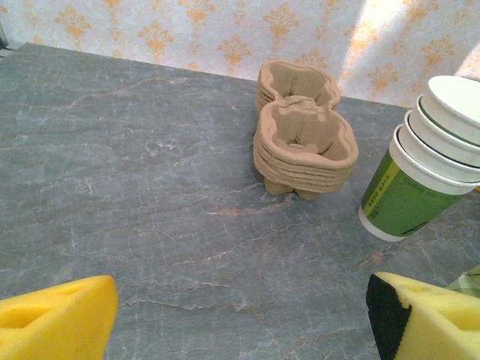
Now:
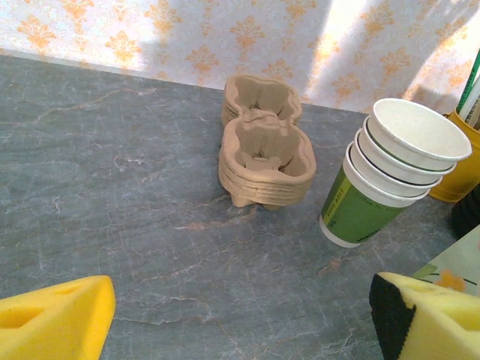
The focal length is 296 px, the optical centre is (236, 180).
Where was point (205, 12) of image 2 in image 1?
[239, 0]
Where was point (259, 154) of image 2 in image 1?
[295, 140]
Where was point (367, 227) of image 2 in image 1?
[414, 218]
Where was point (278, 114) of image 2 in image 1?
[315, 100]
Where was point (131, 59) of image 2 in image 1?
[163, 49]
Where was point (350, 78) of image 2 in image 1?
[388, 69]
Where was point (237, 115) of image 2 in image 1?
[273, 100]
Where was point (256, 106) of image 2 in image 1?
[291, 94]
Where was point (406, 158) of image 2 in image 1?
[469, 136]
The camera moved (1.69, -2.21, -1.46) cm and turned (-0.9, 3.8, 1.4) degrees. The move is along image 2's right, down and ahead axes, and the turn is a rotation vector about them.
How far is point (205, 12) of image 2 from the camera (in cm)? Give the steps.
Same point in image 1: (239, 0)
Lens distortion: small
Corrected for the turn = (239, 0) rotated by (0.9, -3.8, -1.4) degrees = (215, -7)
Disparity in y = -7 − 12 = -19 px
Pixels from centre = -7 − 180 = -187 px
Depth = (focal length × move down − pixels from centre × move ahead) ÷ disparity = (296 × (-2.21) − (-187) × (-1.46)) ÷ (-19) = (-654.16 − 273.02) ÷ (-19) = -927.18 ÷ (-19) = 48.8 cm
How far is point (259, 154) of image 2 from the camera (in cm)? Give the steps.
Same point in image 1: (295, 140)
Lens distortion: small
Corrected for the turn = (295, 140) rotated by (0.9, -3.8, -1.4) degrees = (274, 135)
Disparity in y = 135 − 154 = -19 px
Pixels from centre = 135 − 180 = -45 px
Depth = (focal length × move down − pixels from centre × move ahead) ÷ disparity = (296 × (-2.21) − (-45) × (-1.46)) ÷ (-19) = (-654.16 − 65.7) ÷ (-19) = -719.86 ÷ (-19) = 37.9 cm
